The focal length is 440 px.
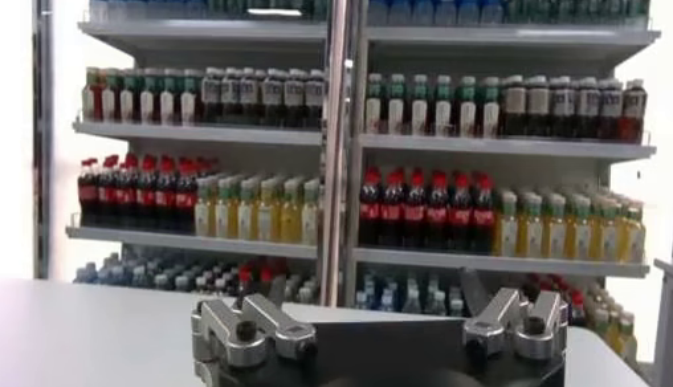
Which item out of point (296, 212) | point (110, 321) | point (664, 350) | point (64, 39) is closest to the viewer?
point (110, 321)

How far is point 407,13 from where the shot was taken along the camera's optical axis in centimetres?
137.3

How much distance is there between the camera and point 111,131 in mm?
1495

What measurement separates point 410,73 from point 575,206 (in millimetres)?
729

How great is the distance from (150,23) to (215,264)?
86.1 centimetres

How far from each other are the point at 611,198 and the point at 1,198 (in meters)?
2.711

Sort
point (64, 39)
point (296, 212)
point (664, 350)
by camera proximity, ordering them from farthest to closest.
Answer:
point (64, 39)
point (296, 212)
point (664, 350)

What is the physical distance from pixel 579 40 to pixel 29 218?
100.14 inches

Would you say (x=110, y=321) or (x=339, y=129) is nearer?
(x=110, y=321)

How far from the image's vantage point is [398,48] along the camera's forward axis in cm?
145.4

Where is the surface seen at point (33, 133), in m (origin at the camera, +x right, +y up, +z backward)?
(-1.400, 0.280, -2.116)

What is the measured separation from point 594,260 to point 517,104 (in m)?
0.520

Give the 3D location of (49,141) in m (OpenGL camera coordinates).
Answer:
(-1.397, 0.256, -2.226)

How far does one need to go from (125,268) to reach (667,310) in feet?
5.363

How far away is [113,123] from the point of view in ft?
4.888

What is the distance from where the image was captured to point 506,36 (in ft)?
4.225

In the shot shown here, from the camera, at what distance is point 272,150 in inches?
67.26

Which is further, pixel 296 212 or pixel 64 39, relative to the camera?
pixel 64 39

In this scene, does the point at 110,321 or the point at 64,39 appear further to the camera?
the point at 64,39

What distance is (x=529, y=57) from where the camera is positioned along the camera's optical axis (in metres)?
1.478

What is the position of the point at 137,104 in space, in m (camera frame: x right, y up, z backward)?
(-0.670, 0.302, -1.521)

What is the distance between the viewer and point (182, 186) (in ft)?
4.821

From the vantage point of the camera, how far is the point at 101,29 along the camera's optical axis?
1.512 meters
